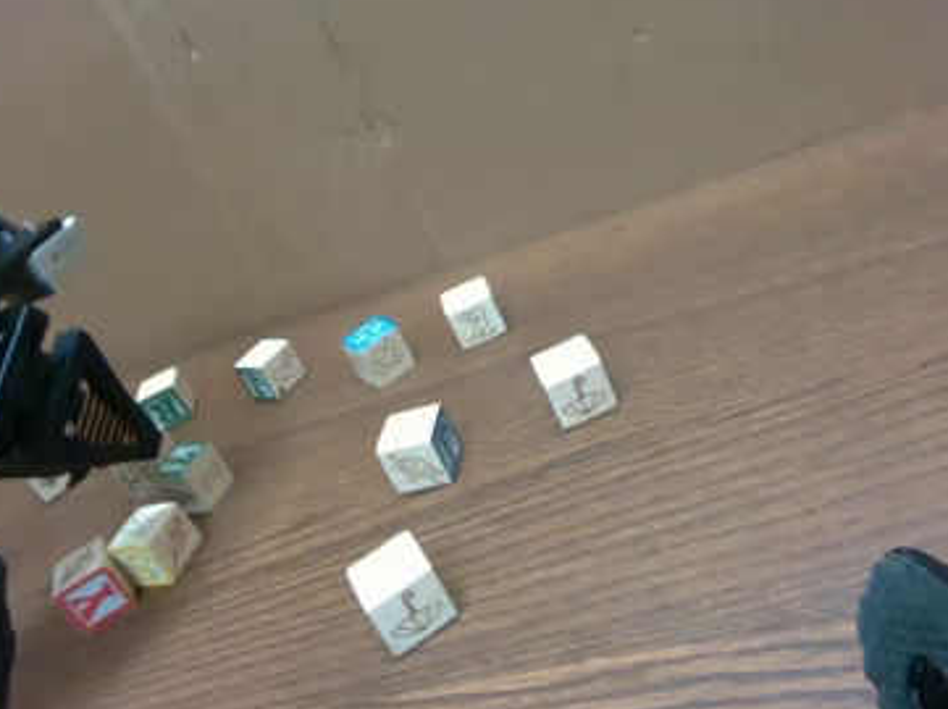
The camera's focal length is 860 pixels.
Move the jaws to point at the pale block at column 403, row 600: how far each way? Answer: left by 2.2cm, down by 18.0cm
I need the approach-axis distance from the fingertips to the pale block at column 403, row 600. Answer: 17.8cm
